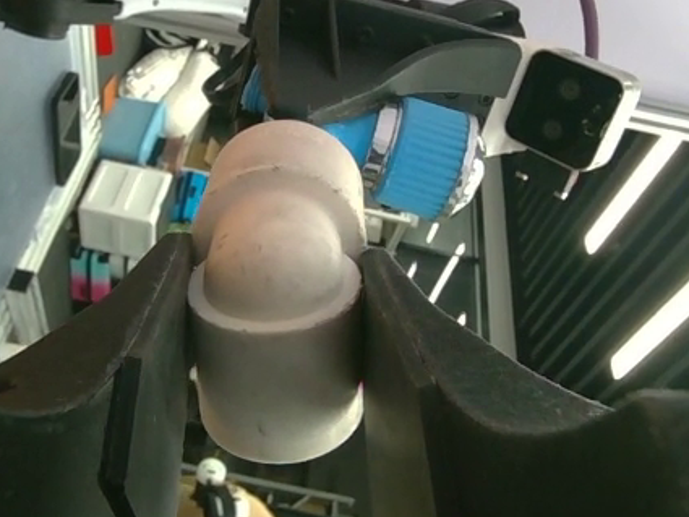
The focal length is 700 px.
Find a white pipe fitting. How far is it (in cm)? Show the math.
Position in the image: (279, 217)
Endpoints: (274, 462), (277, 120)
Span in pixels = sqrt((277 - 274)**2 + (462 - 120)**2) = 342 px
Real span ~ 6.8 cm
Depth = focal length * real span / span in pixels = 700 * 6.8 / 342 = 13.9 cm
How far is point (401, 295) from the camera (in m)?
0.103
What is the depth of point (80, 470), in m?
0.058
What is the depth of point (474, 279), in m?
4.634
